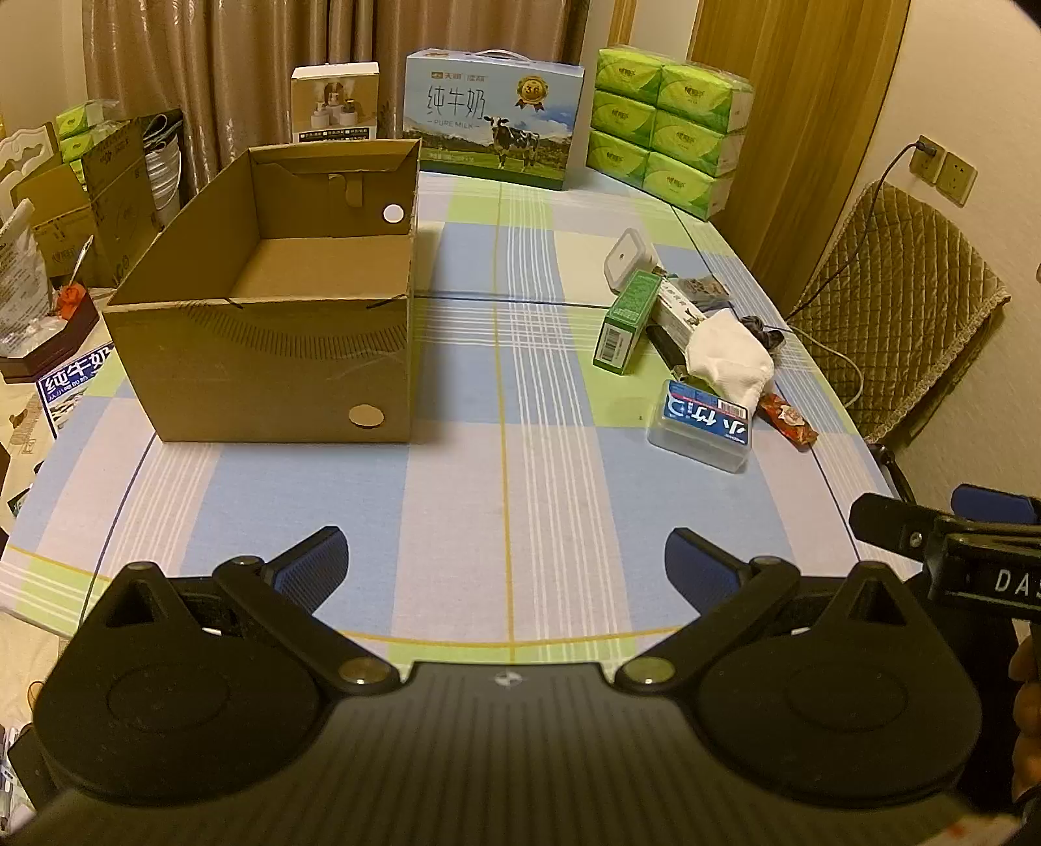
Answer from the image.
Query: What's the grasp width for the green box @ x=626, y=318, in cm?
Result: Approx. 3.6 centimeters.
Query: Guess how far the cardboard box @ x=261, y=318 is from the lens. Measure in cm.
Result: Approx. 25.6 centimeters.
